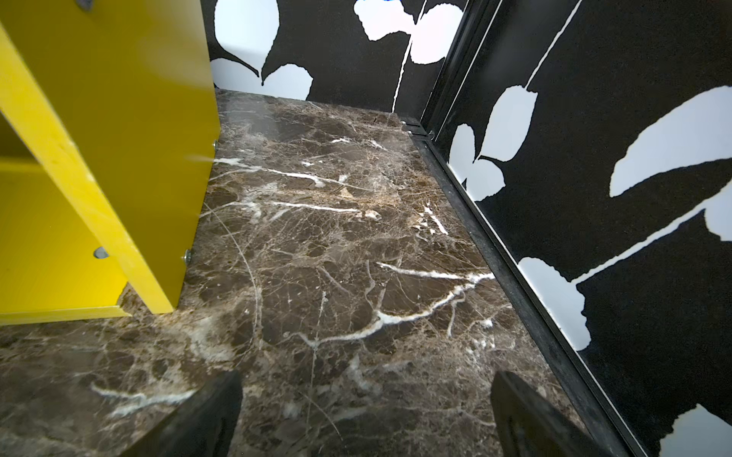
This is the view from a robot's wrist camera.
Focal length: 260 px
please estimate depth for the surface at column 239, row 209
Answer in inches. That's 8.7 inches.
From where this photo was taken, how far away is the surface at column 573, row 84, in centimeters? The surface at column 573, row 84 sits about 27.2 centimeters away.
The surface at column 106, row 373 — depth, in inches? Depth: 5.3 inches.
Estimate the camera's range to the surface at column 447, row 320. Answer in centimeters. Approximately 20.5 centimeters.
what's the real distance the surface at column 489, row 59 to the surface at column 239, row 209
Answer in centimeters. They're about 39.2 centimeters apart.
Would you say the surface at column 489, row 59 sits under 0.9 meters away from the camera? yes
